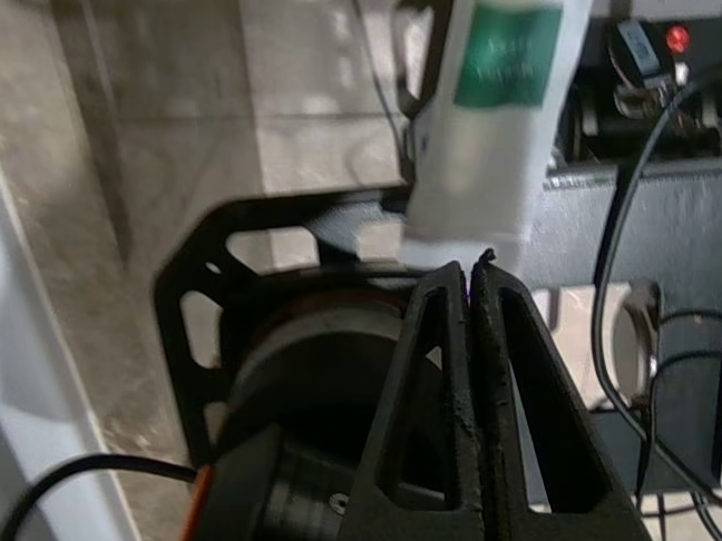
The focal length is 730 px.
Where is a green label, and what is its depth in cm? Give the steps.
Position in the image: (491, 80)
Edges: (497, 107), (519, 7)
Span in pixels = sqrt((519 - 497)^2 + (107 - 7)^2) = 102 px
Actual span: about 2.6 cm
Distance = focal length * actual span / span in pixels = 730 * 2.6 / 102 = 18.6 cm
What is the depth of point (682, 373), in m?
0.302
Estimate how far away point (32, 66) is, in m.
0.448
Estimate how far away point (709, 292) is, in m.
0.289
